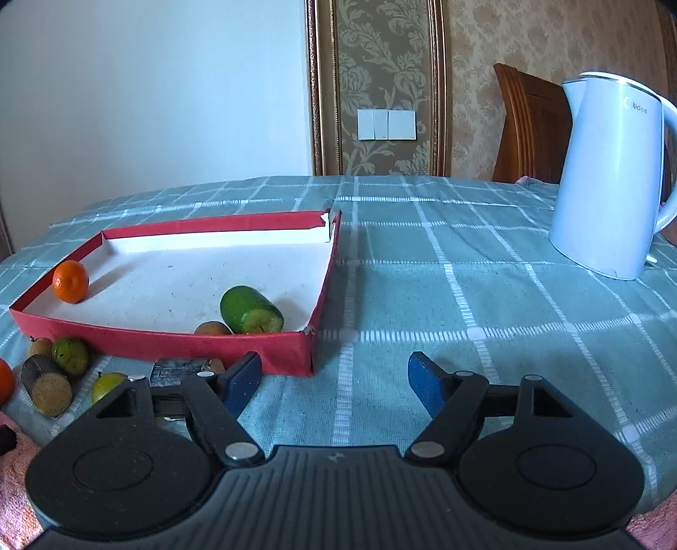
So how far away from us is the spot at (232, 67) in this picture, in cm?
71.5

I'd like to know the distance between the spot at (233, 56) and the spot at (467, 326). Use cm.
91.4

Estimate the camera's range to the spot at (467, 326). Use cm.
21.4

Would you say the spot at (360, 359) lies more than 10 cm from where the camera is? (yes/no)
Yes

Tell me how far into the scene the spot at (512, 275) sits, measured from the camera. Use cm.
27.2

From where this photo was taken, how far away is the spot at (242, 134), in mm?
821

